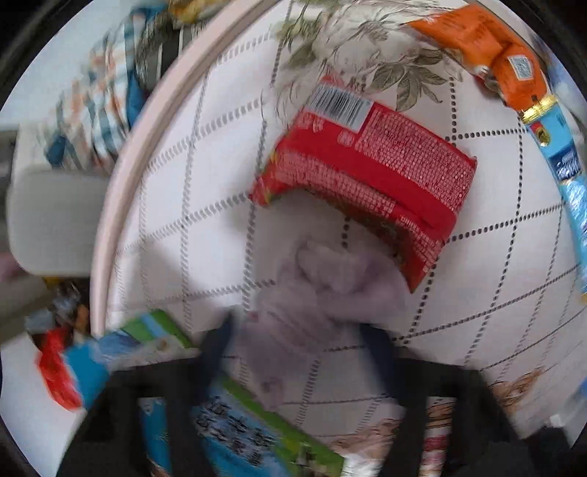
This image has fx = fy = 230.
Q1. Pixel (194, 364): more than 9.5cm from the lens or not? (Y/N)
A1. N

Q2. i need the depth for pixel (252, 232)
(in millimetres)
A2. approx. 102mm

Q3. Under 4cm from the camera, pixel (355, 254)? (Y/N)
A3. N

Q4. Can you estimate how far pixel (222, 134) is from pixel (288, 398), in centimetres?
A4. approx. 15.7cm

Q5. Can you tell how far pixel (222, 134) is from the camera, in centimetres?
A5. approx. 9.6cm

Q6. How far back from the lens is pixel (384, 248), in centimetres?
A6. approx. 8.6cm

